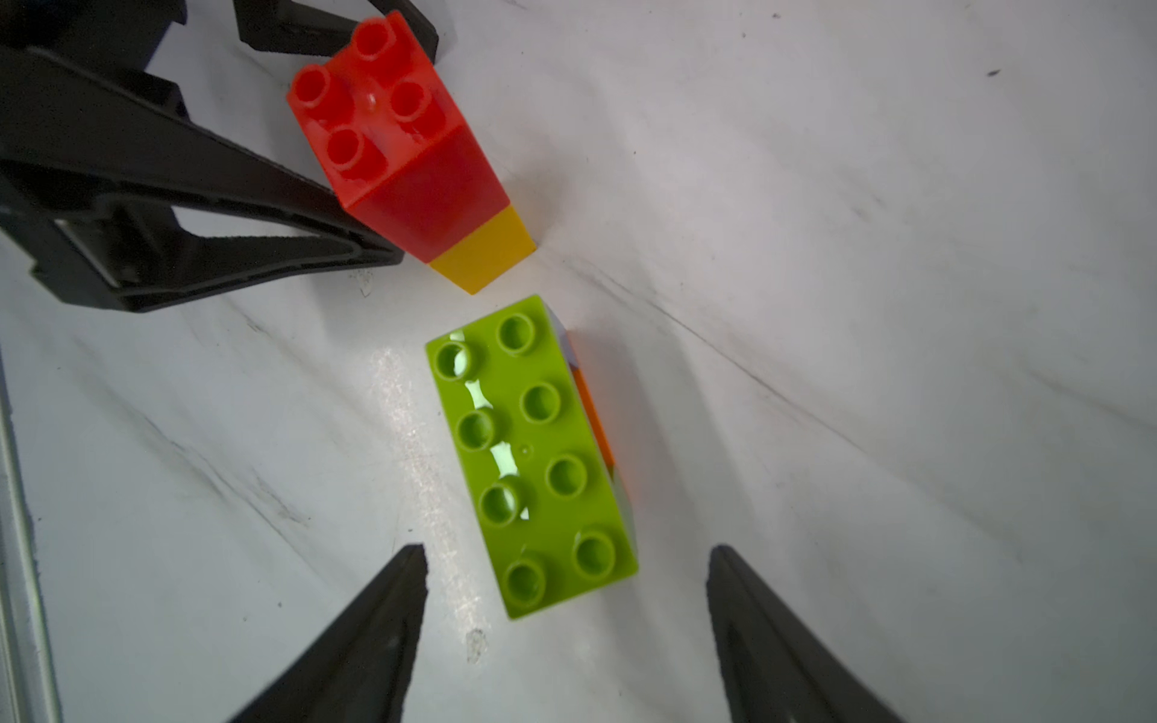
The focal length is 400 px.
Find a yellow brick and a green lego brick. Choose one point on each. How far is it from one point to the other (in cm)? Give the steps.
Yellow brick: at (500, 242), depth ≈ 13.9 cm
Green lego brick: at (544, 488), depth ≈ 9.2 cm
Difference in the image plane ≈ 6.6 cm
Depth difference = 13.9 - 9.2 = 4.7 cm
Distance = √(difference in the image plane² + depth difference²) = √(6.6² + 4.7²) = 8.1 cm
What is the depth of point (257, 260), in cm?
12.0
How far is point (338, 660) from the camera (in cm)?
6.5
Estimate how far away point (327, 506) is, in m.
0.161
